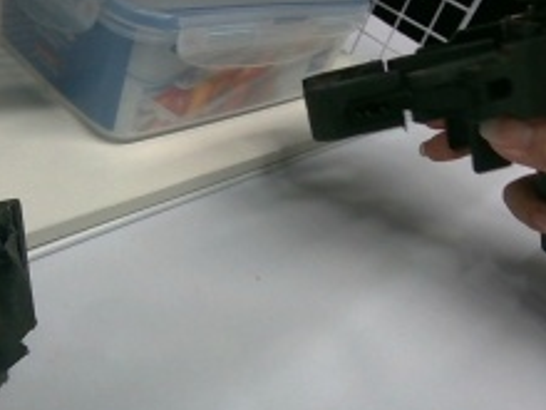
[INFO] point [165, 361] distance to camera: 18.9 cm
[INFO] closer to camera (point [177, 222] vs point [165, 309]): Point [165, 309]
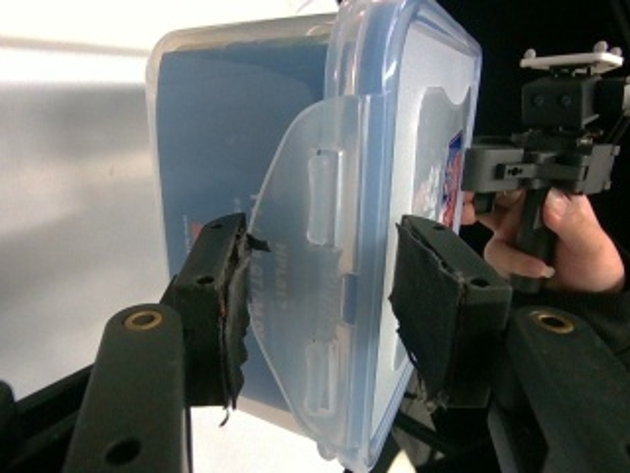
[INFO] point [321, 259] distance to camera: 10.2 cm
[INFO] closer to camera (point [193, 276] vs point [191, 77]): Point [193, 276]
